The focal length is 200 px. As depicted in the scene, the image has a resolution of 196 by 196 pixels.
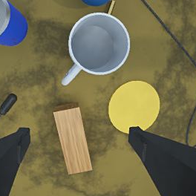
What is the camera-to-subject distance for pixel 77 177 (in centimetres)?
40.0

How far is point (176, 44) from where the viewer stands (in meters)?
0.377

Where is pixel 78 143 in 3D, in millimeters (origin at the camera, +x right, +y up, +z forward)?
(-32, -77, 342)

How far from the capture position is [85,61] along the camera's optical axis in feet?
1.158

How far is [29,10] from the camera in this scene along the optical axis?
32.4cm

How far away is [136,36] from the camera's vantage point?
14.25 inches

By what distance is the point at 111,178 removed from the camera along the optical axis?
1.351ft

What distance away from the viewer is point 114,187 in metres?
0.418

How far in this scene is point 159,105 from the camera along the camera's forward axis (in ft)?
1.296

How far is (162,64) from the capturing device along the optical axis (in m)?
0.380
